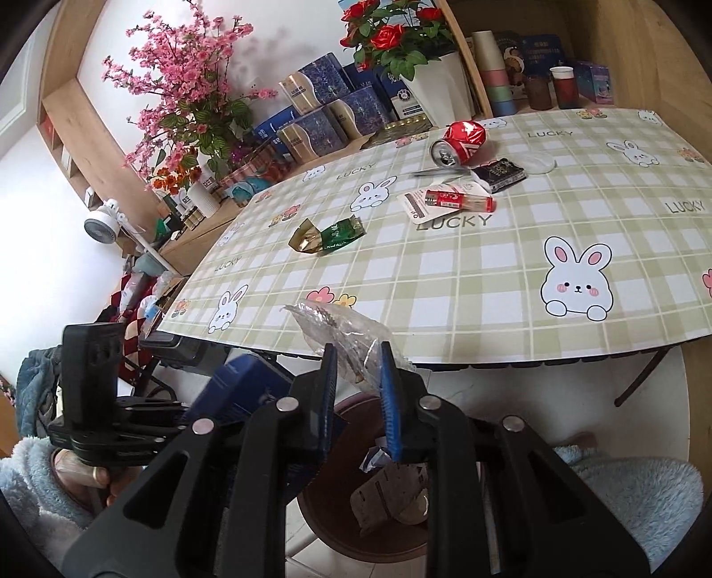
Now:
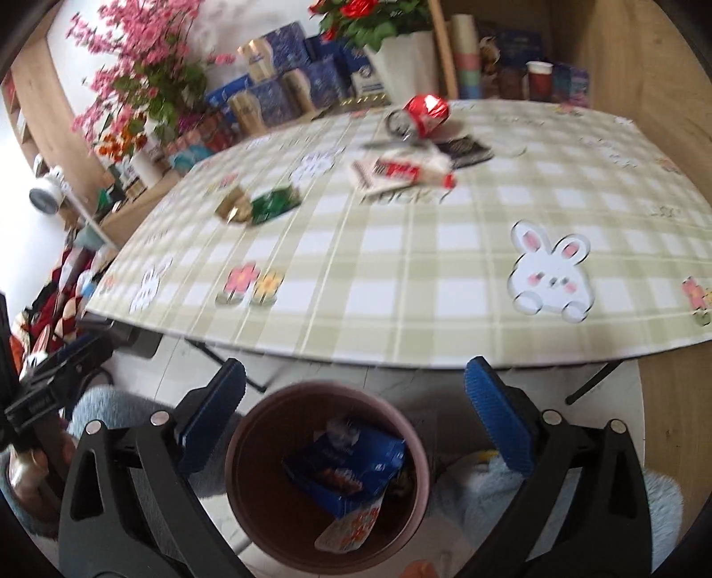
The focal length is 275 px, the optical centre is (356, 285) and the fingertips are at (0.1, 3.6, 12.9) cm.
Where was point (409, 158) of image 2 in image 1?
[454, 184]
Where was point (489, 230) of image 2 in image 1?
[525, 247]
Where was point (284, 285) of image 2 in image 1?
[357, 305]
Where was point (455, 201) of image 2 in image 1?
[495, 223]
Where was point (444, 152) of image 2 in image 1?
[484, 178]
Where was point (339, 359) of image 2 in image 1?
[406, 362]
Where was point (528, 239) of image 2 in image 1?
[558, 252]
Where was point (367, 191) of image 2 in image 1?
[421, 220]
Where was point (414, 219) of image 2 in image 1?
[462, 243]
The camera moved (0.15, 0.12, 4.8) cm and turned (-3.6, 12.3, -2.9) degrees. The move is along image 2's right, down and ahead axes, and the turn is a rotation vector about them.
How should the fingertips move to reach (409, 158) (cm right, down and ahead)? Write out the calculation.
Same point in image 1: (454, 184)
Lens distortion: too large to triangulate
Depth by eye ≈ 30.5 cm
Right of the camera ≈ 6.5 cm
Down from the camera ≈ -15.5 cm
From the fingertips = (right, down, depth) − fingertips = (6.5, -15.5, 30.5) − (0.1, 3.6, 12.9) = (6.4, -19.1, 17.6) cm
Between the fingers? no
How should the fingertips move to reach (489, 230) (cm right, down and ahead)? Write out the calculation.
Same point in image 1: (525, 247)
Lens distortion: too large to triangulate
Depth by eye ≈ 21.0 cm
Right of the camera ≈ 11.3 cm
Down from the camera ≈ -4.6 cm
From the fingertips = (right, down, depth) − fingertips = (11.3, -4.6, 21.0) − (0.1, 3.6, 12.9) = (11.2, -8.2, 8.1) cm
Between the fingers? no
